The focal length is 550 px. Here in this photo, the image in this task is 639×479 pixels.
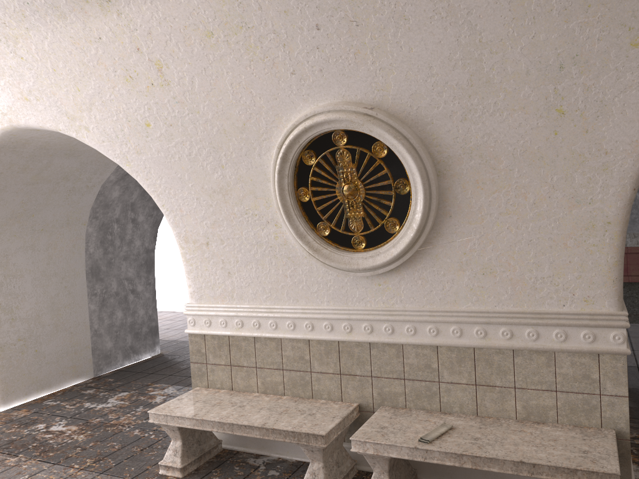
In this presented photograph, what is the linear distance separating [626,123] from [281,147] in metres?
2.14

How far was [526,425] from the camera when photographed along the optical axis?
11.6 ft

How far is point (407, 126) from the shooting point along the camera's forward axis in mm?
3520

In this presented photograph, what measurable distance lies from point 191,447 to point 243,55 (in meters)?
2.97

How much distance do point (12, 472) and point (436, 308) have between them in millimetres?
3631

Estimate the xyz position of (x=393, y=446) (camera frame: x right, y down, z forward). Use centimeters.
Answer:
(45, 126, 338)

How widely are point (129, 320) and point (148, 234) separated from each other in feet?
4.17

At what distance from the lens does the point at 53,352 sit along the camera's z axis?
21.9 ft

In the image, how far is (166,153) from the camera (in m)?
4.38

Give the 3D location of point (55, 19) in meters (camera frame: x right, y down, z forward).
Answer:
(-1.82, -1.52, 3.81)

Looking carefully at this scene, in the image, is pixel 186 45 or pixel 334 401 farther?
pixel 334 401

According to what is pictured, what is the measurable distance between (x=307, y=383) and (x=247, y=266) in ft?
3.39

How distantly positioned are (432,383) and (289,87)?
7.39 ft

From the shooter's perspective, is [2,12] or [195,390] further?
[195,390]

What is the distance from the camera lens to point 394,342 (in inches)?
156

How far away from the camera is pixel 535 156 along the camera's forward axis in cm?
332

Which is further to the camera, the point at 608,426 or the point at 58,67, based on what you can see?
the point at 58,67

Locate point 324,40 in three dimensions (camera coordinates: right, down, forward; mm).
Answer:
(29, -1217, 3379)

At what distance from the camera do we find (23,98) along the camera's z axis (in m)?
4.54

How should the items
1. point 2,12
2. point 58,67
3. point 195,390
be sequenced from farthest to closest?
point 195,390
point 58,67
point 2,12

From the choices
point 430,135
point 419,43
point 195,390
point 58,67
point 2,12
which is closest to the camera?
point 419,43

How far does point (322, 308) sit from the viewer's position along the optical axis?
419 cm

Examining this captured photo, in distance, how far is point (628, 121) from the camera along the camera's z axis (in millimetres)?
3044
